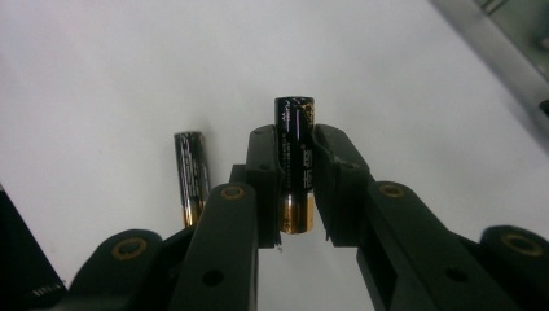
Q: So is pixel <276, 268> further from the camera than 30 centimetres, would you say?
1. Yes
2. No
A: 2.
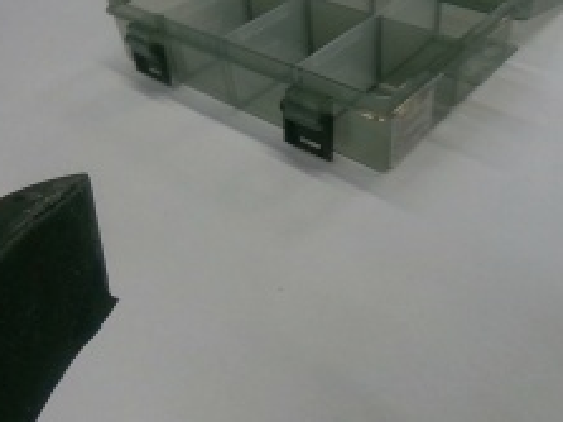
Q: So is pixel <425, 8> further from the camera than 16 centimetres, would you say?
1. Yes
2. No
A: 1.
